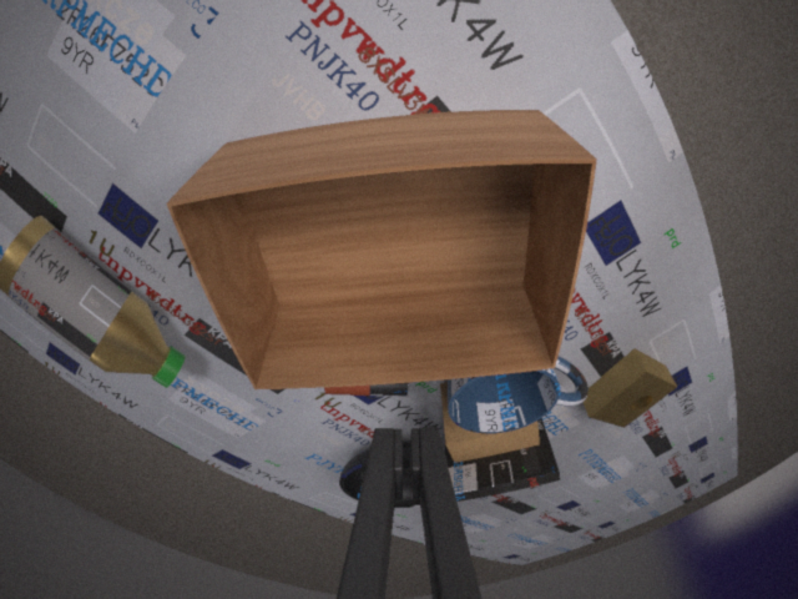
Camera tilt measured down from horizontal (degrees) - 50 deg
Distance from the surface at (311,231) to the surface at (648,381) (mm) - 296mm
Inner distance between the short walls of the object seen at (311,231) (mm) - 166mm
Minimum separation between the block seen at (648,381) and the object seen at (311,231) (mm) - 138mm
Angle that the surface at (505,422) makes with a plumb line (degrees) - 5 deg
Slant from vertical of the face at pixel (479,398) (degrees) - 5 deg
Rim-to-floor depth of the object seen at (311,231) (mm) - 71mm
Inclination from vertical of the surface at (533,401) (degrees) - 4 deg
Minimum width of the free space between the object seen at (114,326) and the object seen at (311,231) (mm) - 82mm
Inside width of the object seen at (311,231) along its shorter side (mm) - 116mm
